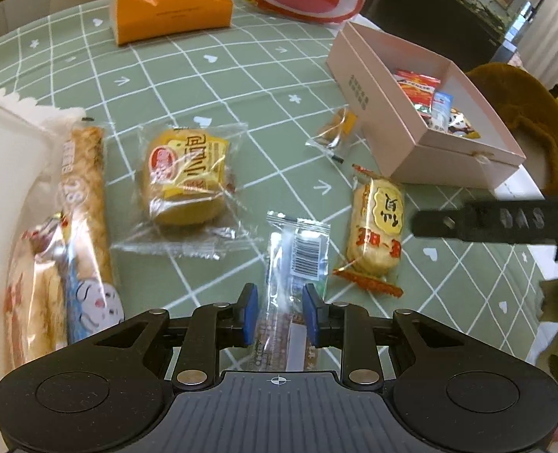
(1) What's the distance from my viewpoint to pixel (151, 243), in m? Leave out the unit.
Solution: 0.170
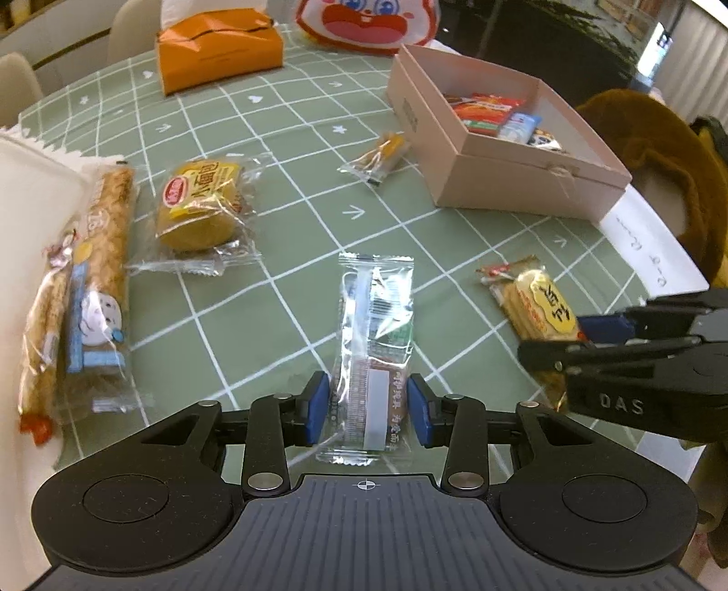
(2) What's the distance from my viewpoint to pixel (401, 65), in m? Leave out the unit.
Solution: 0.285
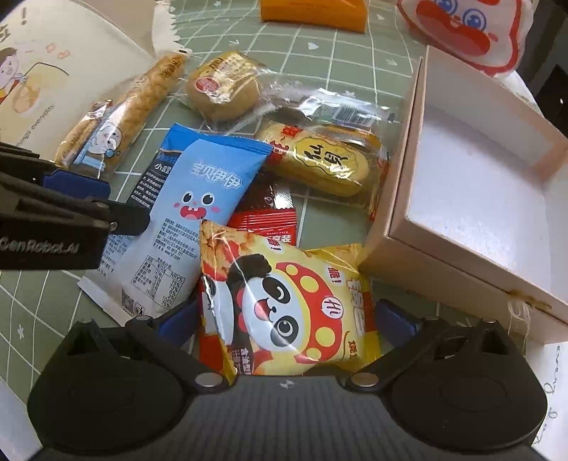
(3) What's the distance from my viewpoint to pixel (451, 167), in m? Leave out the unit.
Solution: 0.194
